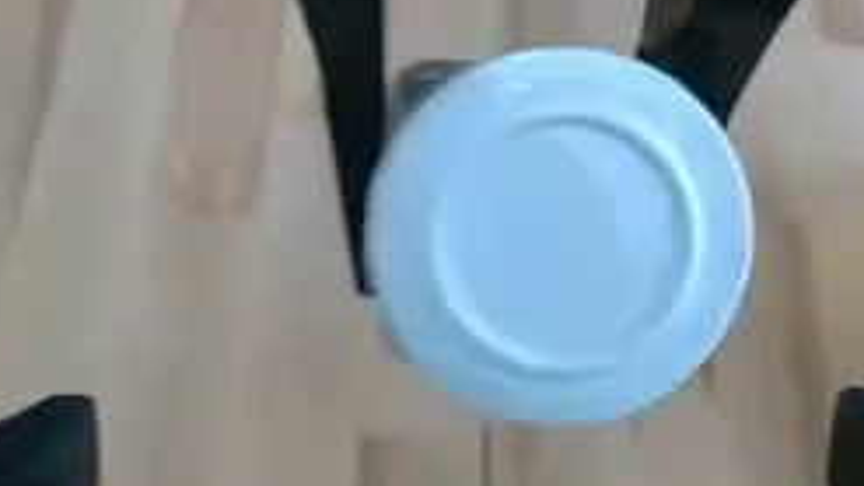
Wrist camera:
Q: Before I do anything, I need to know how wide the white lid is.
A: 1.7 inches.
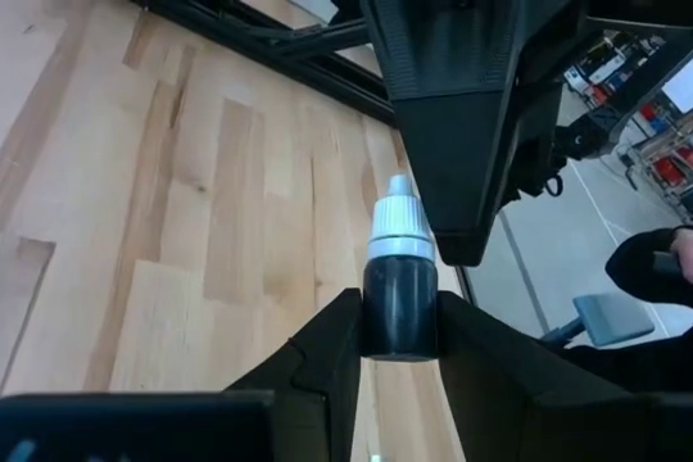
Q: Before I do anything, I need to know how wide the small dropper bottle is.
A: 0.7 inches.
